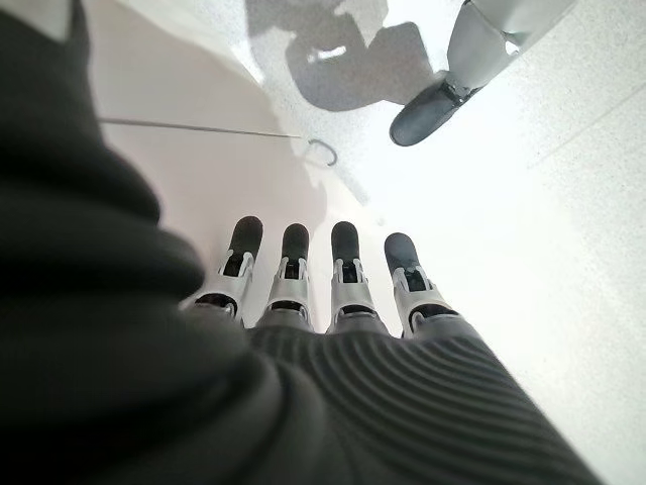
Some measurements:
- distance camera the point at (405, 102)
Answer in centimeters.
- I'd say 51.5 centimeters.
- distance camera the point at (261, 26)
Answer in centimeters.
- I'd say 53.2 centimeters.
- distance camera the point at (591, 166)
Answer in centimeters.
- I'd say 47.8 centimeters.
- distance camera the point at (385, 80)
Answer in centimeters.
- I'd say 51.3 centimeters.
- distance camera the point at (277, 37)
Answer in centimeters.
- I'd say 53.1 centimeters.
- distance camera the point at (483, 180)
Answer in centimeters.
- I'd say 51.7 centimeters.
